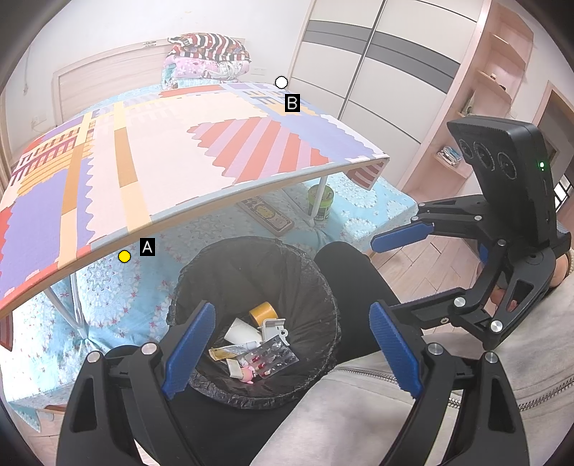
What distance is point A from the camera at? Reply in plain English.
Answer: In camera coordinates, point A has a depth of 15.6 in.
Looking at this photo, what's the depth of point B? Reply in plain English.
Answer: Measured from the camera, point B is 79.6 in away.
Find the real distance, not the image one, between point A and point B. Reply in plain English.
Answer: distance from point A to point B is roughly 98.6 in
